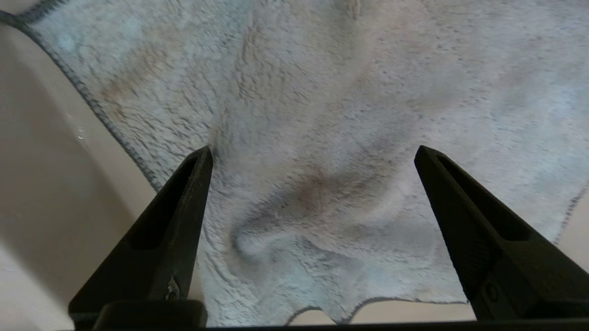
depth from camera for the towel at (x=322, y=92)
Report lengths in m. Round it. 0.13 m
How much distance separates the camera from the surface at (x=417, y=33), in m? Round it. 0.12 m
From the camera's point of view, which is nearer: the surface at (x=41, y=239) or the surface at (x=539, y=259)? the surface at (x=539, y=259)
